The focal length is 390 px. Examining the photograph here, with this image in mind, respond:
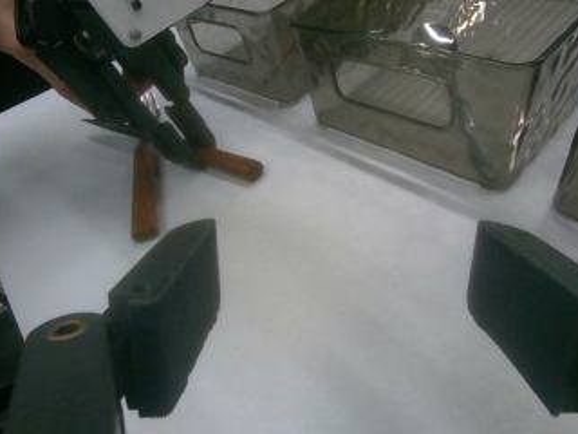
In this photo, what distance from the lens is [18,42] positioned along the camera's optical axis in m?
0.215

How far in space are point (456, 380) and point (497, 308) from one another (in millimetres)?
86

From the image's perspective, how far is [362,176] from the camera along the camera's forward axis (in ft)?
0.824

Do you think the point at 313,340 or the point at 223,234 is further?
the point at 223,234

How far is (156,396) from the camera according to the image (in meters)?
0.070

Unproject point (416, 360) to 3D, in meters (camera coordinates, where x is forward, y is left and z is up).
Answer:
(0.166, -0.055, -0.062)

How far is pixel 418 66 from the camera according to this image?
0.196 m

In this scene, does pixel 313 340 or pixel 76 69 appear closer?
pixel 313 340

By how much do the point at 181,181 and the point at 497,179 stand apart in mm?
211

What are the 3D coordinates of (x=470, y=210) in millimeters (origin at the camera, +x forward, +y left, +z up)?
(212, -100, 4)

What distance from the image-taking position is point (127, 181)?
310 mm

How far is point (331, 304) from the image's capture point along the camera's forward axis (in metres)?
0.195

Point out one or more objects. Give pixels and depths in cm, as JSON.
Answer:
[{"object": "handle", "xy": [235, 163], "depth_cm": 27.6}]

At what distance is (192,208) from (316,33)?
0.451 feet

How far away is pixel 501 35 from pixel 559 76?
0.541 feet

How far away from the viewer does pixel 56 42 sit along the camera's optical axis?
0.213 metres

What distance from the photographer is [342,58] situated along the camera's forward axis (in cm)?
23.3

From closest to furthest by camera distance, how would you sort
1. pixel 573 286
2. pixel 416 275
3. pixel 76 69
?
pixel 573 286, pixel 416 275, pixel 76 69
